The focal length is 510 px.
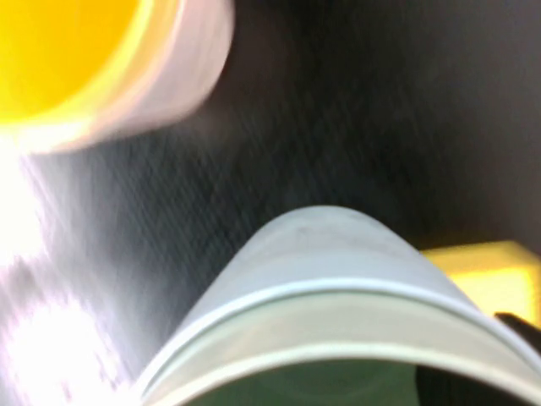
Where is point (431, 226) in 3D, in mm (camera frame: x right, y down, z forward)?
(75, 8, 230)

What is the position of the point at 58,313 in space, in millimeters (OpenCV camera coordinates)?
(-104, 53, 261)

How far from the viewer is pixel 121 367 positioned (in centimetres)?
26.0

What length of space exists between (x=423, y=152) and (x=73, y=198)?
0.546ft

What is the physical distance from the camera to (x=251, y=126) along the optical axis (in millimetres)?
234

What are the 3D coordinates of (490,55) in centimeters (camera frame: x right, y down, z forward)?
(9.6, -6.5, 21.7)

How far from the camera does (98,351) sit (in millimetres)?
260

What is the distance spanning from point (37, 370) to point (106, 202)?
0.319ft

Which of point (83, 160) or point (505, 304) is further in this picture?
point (83, 160)

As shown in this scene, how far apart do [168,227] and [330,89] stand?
3.95 inches

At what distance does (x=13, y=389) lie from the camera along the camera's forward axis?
269mm

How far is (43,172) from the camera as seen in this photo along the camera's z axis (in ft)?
0.826

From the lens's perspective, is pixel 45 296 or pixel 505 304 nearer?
pixel 505 304

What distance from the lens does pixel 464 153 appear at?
22.5 centimetres

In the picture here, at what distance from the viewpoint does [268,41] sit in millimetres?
228

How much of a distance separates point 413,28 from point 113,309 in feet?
0.630

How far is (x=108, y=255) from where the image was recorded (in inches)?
9.95

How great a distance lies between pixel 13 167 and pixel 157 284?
0.091 meters

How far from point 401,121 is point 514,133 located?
0.156ft

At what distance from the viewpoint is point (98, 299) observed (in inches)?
10.10
